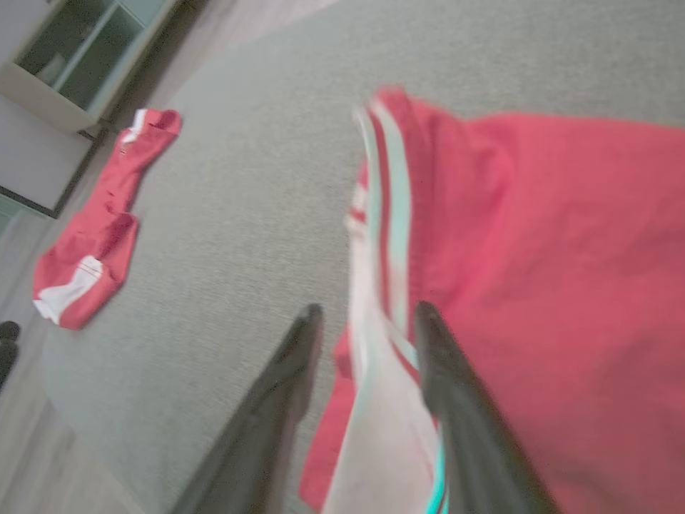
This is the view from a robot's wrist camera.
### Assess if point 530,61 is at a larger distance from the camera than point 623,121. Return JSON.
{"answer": true}

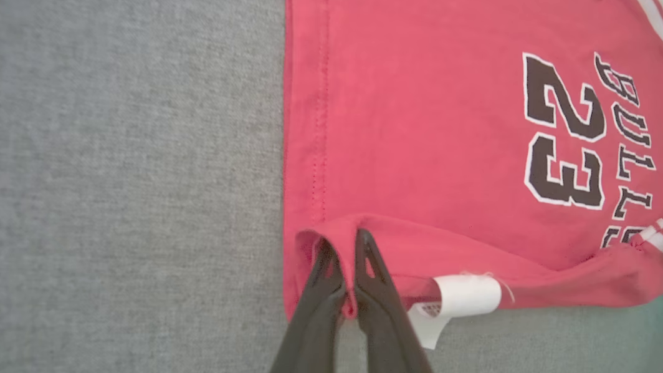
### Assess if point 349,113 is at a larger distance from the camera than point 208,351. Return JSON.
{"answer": true}

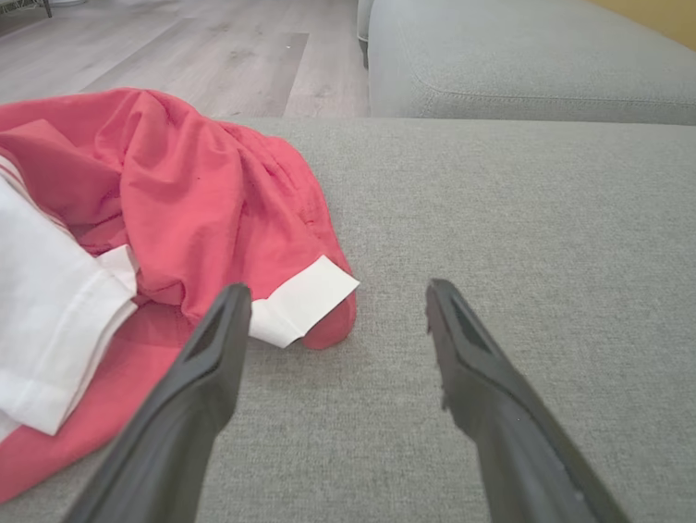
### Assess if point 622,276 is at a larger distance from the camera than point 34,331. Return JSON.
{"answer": true}

